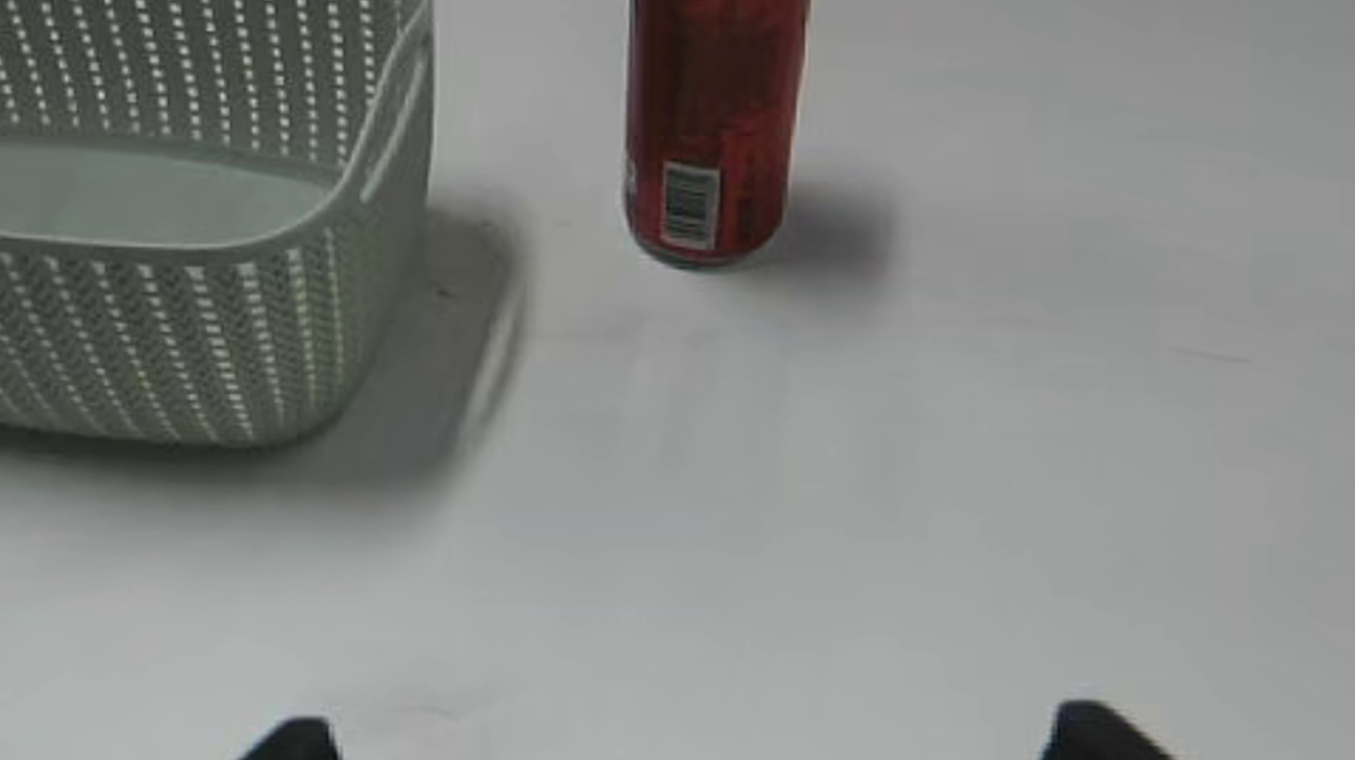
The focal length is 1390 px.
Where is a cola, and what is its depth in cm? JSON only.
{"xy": [718, 89], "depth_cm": 41.2}
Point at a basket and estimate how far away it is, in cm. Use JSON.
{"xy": [111, 182], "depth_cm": 47.5}
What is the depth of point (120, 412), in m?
0.376
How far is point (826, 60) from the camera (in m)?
0.542
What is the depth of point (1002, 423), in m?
0.428
